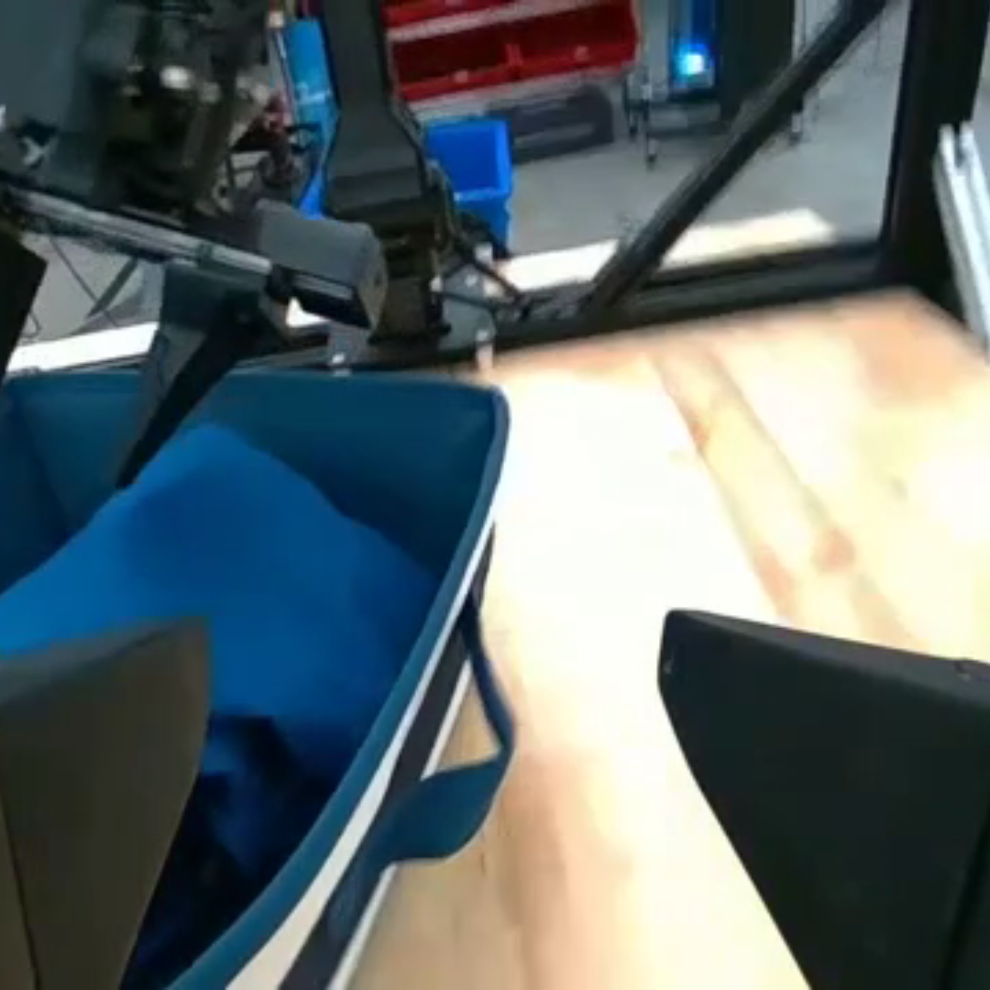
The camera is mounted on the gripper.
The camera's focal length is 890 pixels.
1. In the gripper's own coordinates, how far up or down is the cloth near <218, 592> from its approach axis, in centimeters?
You'd move 7.6 centimeters down.
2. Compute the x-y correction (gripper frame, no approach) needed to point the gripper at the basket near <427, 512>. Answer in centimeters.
Go 1.5 centimeters right and 7.6 centimeters down.
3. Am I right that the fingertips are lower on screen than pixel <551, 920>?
No.
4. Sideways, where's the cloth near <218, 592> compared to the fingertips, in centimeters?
Maybe 6.0 centimeters left.
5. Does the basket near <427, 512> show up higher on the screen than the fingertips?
Yes.
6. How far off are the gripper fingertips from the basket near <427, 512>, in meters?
Roughly 0.265 meters.
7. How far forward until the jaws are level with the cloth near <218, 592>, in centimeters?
About 17.5 centimeters, forward only.
